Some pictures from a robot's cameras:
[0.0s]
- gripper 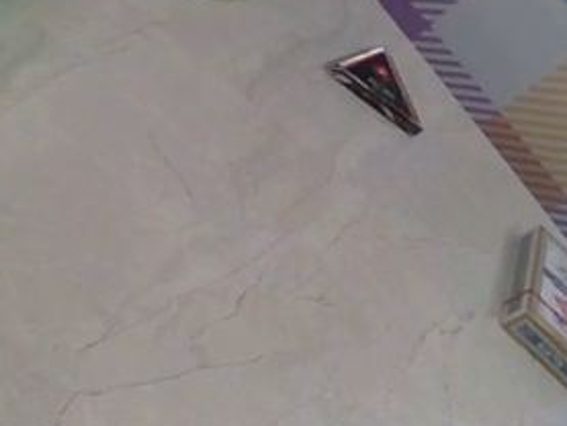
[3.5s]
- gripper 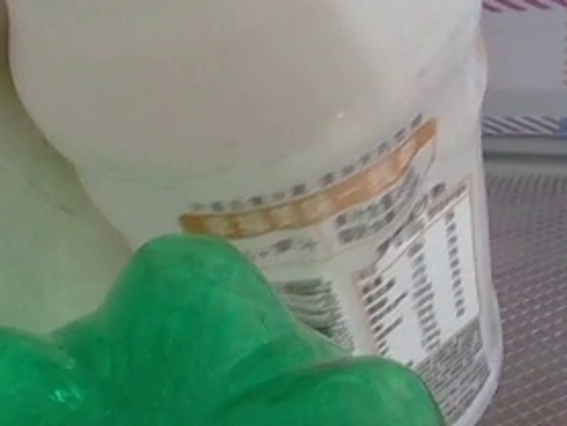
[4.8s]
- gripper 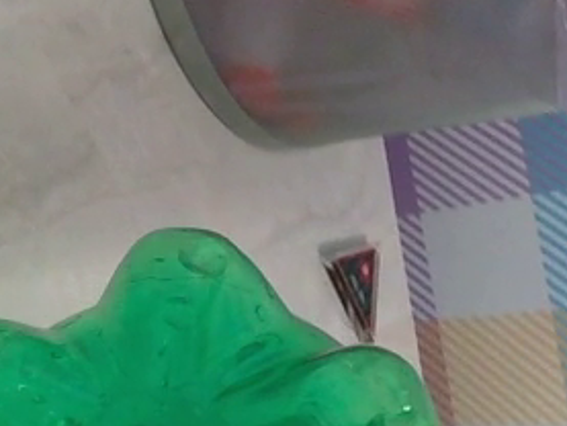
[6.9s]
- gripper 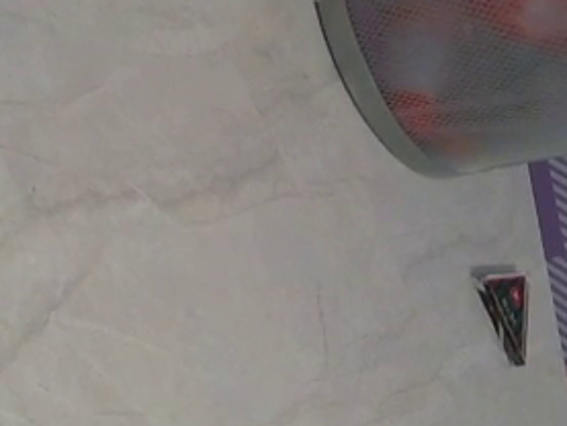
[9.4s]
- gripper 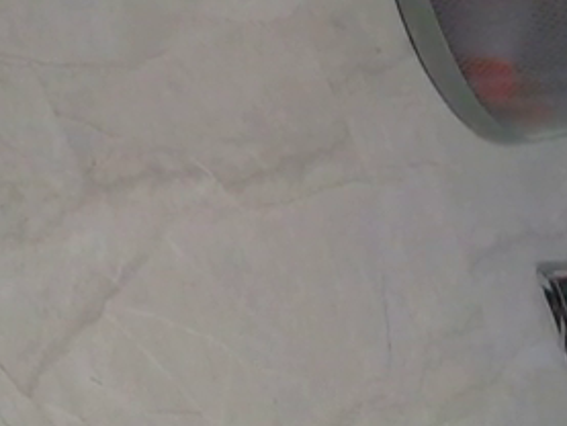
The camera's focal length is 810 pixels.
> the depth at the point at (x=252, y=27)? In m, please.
0.334 metres.
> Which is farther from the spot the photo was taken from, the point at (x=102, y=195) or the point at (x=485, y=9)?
The point at (x=485, y=9).
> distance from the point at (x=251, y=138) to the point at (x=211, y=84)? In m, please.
0.028 metres.
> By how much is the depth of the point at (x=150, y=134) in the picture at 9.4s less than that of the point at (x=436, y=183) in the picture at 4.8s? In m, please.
0.397 metres.
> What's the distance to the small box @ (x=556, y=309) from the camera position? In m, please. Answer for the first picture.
0.473 metres.
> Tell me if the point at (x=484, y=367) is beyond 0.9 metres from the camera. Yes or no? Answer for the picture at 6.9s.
No.
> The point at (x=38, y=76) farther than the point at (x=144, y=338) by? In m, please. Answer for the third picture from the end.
0.233 metres.
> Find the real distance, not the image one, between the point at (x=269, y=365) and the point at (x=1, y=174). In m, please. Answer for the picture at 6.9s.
0.154 metres.
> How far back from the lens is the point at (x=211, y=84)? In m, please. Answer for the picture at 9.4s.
0.309 metres.
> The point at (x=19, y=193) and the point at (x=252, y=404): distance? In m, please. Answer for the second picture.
0.061 metres.
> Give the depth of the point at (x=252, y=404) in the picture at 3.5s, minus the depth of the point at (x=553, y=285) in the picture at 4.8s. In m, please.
-0.557 metres.
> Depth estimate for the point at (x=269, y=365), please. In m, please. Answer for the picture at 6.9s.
0.366 metres.
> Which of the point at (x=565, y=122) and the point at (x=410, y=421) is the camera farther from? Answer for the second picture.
The point at (x=565, y=122).
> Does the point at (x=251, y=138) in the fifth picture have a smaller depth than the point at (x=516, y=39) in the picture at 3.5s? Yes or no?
Yes.
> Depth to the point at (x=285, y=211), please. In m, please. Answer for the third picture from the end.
0.469 metres.
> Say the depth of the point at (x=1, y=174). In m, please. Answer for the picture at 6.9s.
0.274 metres.
